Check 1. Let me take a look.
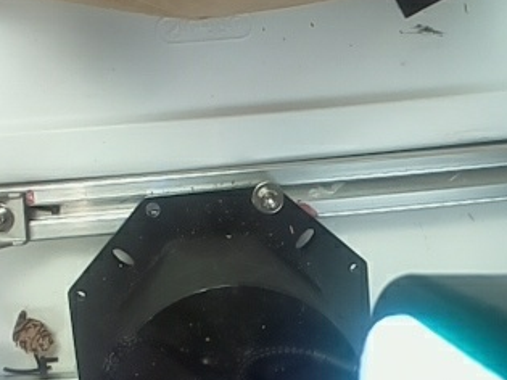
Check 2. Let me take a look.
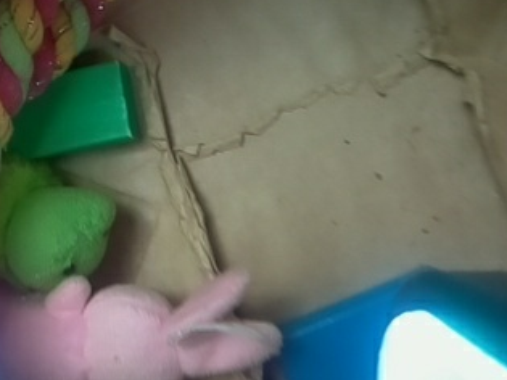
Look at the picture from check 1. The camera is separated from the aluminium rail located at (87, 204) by 29.3 cm.
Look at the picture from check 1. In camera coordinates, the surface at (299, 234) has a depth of 29.1 cm.
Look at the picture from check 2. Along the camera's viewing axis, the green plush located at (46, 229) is 16.9 cm out.
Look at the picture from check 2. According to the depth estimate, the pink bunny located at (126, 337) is 16.2 cm from the camera.
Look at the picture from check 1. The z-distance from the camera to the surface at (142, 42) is 28.4 cm.
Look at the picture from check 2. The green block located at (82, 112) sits 18.8 cm from the camera.
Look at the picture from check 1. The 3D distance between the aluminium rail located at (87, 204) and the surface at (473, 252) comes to 22.7 cm.
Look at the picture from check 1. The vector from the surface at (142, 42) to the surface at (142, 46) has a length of 0.2 cm.
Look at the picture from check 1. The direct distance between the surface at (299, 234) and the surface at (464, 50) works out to 13.7 cm.
